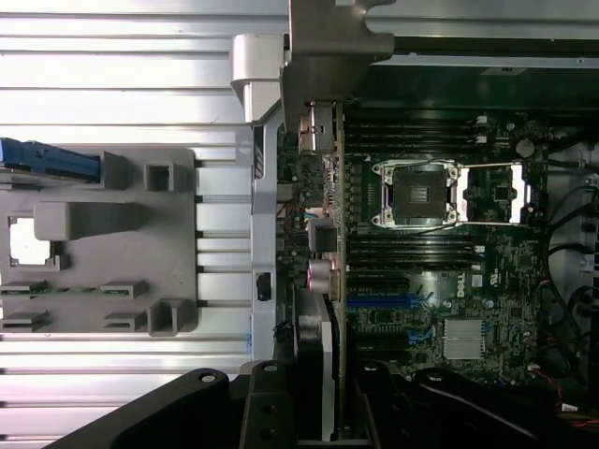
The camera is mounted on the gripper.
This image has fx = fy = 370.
Input: How far from the camera would you say the spot at pixel column 550, row 137 is?
Output: About 37.8 cm.
Input: Compute the norm of the vector from the spot at pixel column 553, row 385 to the spot at pixel column 542, row 394.
Output: About 1.6 cm.
Input: How far away does the spot at pixel column 226, row 84 sit from the point where this was shot?
Output: About 40.5 cm.
Input: Is the spot at pixel column 337, row 275 nearer than 6.2 cm to the camera or not?
Output: No.
Input: Need depth of the spot at pixel column 455, row 171 from the camera.
Output: About 39.1 cm.
Input: camera to the spot at pixel column 542, row 394 distance pls
Output: About 40.3 cm.
